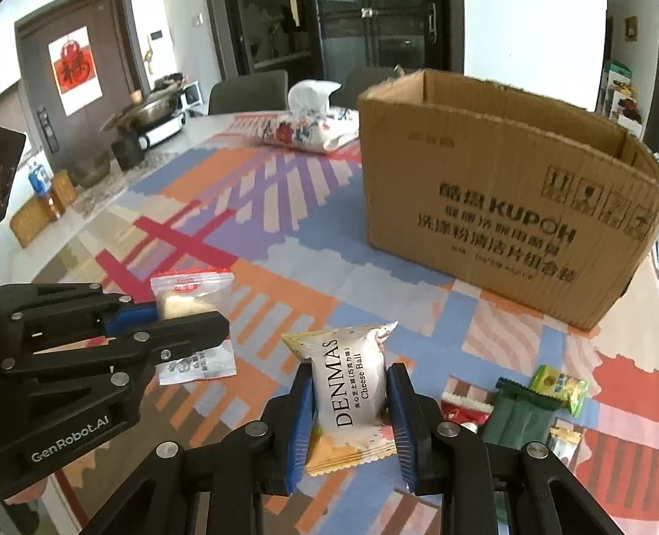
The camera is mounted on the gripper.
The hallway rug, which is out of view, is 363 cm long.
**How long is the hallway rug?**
The hallway rug is 363 cm long.

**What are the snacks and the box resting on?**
A table with a colourful patterned cloth

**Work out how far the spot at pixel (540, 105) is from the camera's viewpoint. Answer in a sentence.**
The estimated depth of the spot at pixel (540, 105) from the camera is 209 mm.

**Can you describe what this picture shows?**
Black robot grippers reach over a table with a colourful patterned covering, one holding a wrapped Denmas cheese ball snack, with other small packets, a pack of tissues and an open cardboard box nearby.

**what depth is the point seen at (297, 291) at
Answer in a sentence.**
The point seen at (297, 291) is at a depth of 265 mm.

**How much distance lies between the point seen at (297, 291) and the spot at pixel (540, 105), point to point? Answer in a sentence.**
The vector from the point seen at (297, 291) to the spot at pixel (540, 105) has a length of 296 mm.

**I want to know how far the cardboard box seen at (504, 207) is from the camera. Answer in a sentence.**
The estimated depth of the cardboard box seen at (504, 207) from the camera is 176 mm.

